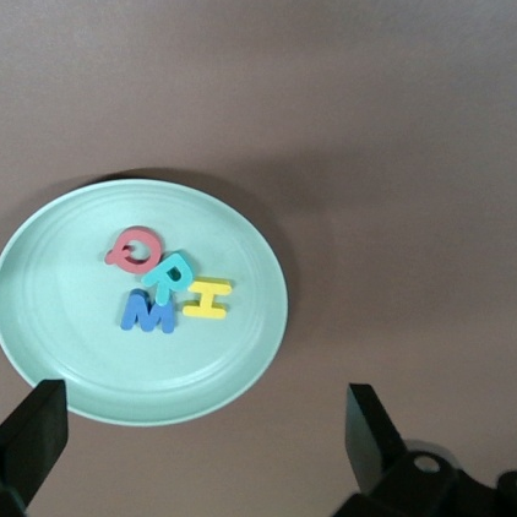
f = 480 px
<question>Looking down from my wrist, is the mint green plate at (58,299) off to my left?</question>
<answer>Yes</answer>
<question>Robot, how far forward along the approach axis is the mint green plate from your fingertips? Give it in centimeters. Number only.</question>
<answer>17.5</answer>
